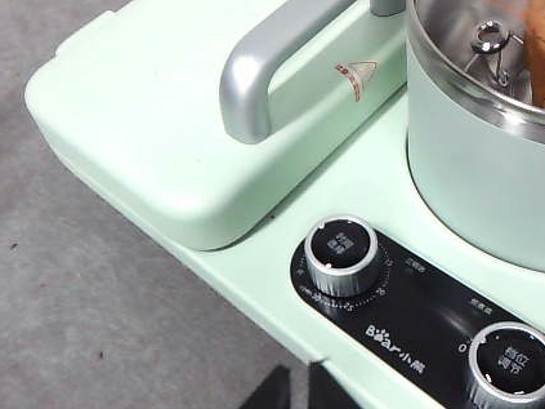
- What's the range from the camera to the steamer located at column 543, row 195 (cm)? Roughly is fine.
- 21 cm
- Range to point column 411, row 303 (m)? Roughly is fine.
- 0.25 m
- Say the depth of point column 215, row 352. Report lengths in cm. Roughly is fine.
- 32 cm
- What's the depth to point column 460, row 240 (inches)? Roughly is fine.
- 11 in
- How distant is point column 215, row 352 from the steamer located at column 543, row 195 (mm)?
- 188 mm
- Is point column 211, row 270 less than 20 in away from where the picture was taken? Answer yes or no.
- yes
